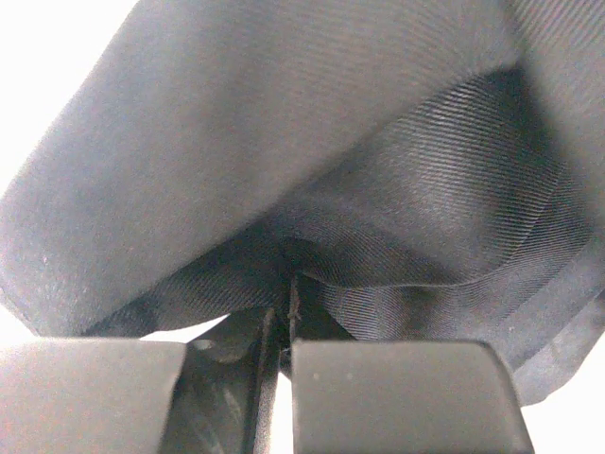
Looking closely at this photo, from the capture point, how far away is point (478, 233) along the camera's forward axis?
10.1 cm

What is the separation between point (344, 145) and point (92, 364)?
5.6 cm

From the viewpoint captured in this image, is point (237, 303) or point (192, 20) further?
point (237, 303)

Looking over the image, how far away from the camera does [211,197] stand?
8.0 centimetres

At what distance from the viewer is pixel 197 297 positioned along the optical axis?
10.9 cm

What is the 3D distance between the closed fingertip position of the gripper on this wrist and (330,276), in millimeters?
34

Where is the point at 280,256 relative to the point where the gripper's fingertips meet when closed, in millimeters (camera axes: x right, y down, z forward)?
(-1, -9, -37)

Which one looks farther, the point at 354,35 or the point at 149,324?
the point at 149,324

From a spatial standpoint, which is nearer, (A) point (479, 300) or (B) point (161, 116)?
(B) point (161, 116)

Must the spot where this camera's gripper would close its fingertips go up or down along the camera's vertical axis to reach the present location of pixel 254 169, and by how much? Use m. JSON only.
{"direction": "up", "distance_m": 0.029}

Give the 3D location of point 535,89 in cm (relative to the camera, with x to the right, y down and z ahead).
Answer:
(4.8, -2.9, 7.5)

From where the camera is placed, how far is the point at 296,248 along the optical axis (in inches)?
4.42

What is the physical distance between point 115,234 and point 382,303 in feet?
0.285

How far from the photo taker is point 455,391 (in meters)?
0.031

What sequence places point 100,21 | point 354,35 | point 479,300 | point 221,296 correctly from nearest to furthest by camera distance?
point 354,35 < point 100,21 < point 221,296 < point 479,300

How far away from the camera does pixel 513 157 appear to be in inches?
3.50

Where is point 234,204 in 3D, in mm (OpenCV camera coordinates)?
(-14, -6, 80)

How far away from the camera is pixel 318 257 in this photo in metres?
0.115

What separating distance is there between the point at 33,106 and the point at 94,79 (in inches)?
1.25

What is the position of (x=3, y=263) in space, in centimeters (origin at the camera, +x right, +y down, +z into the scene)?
(-7.6, 0.8, 9.3)

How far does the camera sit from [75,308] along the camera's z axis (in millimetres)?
96

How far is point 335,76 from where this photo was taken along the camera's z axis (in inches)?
2.64

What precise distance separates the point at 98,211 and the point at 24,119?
0.036 meters

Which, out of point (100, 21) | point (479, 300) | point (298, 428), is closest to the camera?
point (298, 428)

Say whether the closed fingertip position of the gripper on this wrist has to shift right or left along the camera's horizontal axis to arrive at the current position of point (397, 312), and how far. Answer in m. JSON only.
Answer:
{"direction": "right", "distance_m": 0.040}

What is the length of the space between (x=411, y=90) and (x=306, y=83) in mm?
19

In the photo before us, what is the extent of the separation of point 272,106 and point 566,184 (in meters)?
0.081
